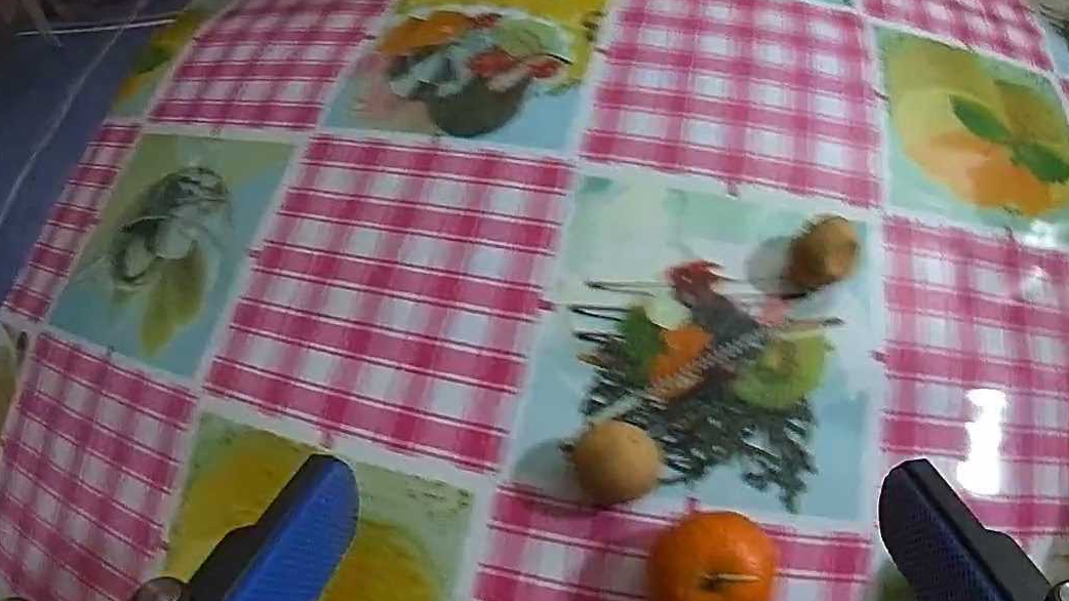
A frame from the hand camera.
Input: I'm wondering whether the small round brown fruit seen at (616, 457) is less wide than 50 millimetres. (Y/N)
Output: Y.
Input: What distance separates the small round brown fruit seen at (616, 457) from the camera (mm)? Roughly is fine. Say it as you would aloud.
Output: One hundred eighty-one millimetres.
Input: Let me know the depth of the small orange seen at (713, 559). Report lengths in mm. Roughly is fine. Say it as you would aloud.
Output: One hundred fifty-nine millimetres.
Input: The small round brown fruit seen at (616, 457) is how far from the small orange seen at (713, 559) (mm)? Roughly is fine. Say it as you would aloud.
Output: Forty-two millimetres.
